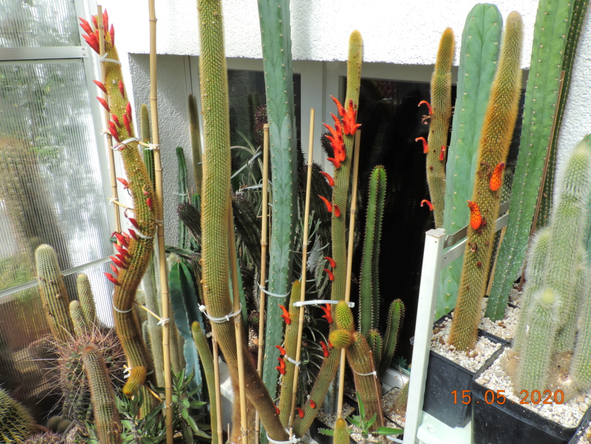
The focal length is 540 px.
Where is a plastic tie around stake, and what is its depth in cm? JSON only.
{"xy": [221, 318], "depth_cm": 95.1}
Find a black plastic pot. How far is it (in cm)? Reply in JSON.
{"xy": [451, 383], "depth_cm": 92.8}
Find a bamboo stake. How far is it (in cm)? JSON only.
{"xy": [303, 266], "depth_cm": 111.2}
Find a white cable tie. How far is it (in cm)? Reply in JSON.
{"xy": [320, 302], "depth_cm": 106.7}
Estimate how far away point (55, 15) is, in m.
1.522
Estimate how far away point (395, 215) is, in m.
1.341
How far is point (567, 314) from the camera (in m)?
0.847
